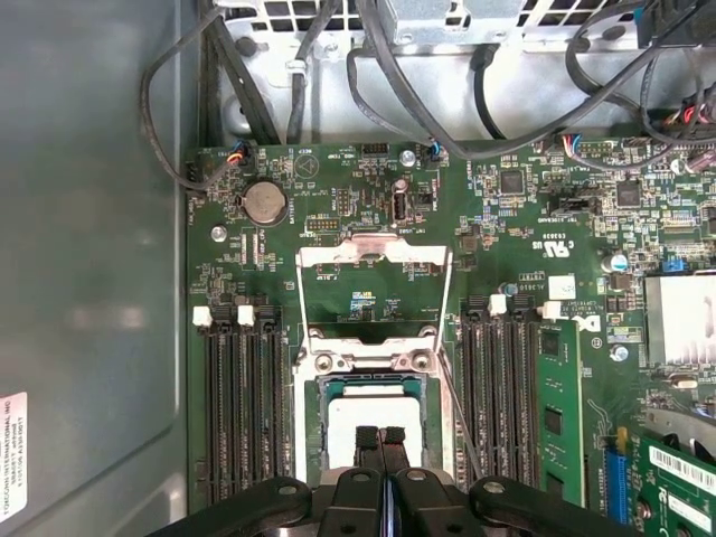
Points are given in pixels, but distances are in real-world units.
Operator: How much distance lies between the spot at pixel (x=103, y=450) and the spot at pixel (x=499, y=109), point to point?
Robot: 9.3 in.
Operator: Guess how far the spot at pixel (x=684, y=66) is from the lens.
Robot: 9.0 in.
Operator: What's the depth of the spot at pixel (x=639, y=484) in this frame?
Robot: 7.6 in.
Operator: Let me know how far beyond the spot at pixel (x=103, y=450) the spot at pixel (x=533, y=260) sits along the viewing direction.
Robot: 2.7 in.
